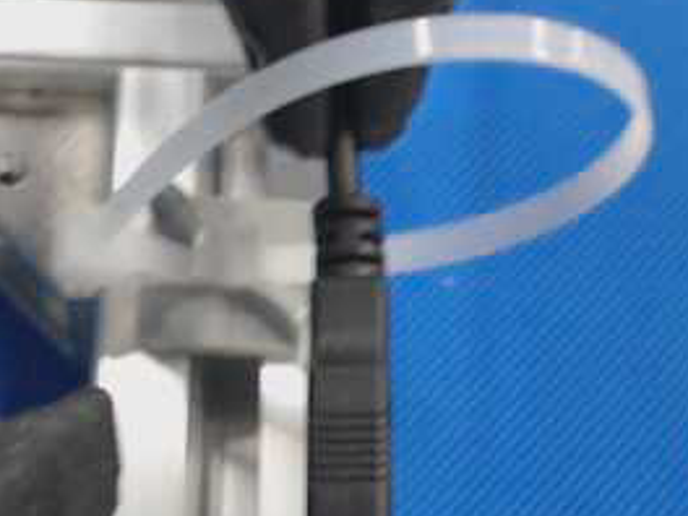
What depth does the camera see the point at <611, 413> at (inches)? About 8.8 in
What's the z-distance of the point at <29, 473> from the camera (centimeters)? About 12.8 cm
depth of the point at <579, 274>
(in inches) About 9.3 in
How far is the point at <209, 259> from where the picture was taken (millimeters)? About 190 mm
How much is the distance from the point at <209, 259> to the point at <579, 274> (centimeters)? About 6.7 cm
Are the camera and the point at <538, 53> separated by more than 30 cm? No
